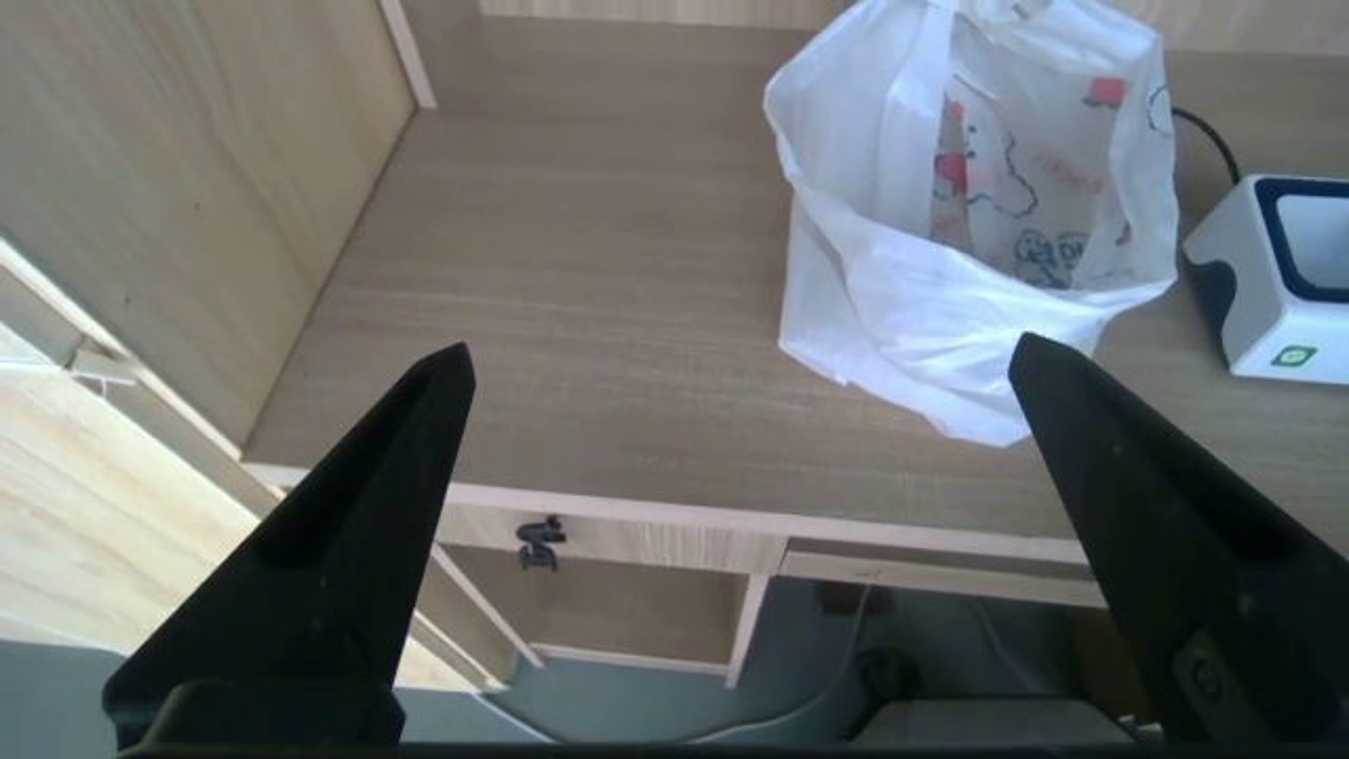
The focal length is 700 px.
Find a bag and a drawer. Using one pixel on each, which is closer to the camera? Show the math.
Bag: at (966, 112), depth ≈ 50.3 cm
Drawer: at (605, 538), depth ≈ 45.5 cm
Compare the depths: 45.5 < 50.3
Closer to the camera: drawer
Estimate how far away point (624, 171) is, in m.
0.51
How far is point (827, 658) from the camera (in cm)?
98.7
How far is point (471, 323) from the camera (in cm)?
43.5
